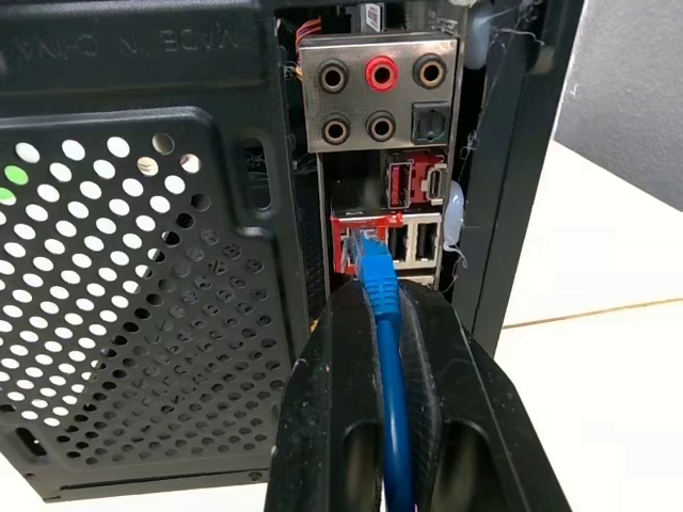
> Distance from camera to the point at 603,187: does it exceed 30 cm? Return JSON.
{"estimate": true}
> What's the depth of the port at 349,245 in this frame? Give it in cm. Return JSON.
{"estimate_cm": 12.8}
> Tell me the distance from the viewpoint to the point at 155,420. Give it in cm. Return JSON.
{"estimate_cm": 16.4}
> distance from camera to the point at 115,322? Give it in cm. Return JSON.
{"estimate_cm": 13.4}
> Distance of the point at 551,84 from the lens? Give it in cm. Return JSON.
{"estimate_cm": 10.6}
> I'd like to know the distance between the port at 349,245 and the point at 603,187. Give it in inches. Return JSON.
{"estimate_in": 16.5}
